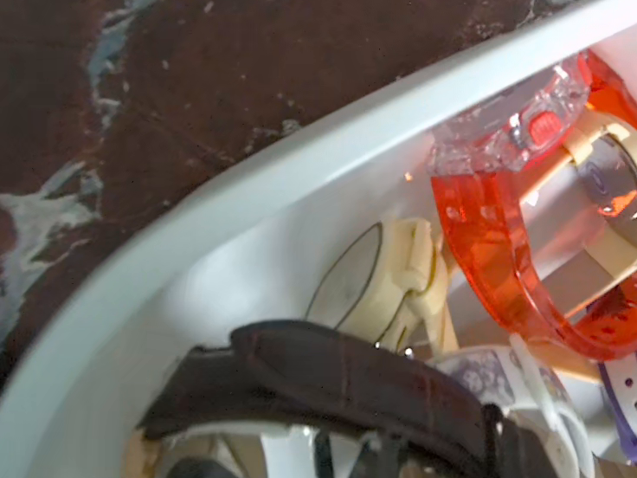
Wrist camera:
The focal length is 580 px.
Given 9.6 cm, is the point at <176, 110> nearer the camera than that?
no
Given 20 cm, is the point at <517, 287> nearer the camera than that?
yes
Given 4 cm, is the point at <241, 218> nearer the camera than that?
no
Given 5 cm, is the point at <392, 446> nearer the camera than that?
no
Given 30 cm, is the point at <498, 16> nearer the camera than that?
yes
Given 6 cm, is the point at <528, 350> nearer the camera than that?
no
